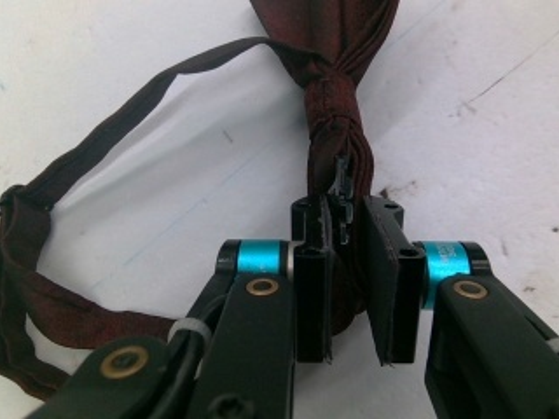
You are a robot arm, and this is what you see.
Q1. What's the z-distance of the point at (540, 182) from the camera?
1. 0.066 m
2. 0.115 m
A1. 2

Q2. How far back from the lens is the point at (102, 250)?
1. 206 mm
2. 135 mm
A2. 2

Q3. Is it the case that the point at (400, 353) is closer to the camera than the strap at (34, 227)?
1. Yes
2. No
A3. 1

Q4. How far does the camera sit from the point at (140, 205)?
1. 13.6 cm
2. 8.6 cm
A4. 1

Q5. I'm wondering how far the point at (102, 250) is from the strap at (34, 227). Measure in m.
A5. 0.021 m.

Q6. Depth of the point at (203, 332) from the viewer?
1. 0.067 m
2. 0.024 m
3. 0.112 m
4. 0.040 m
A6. 1

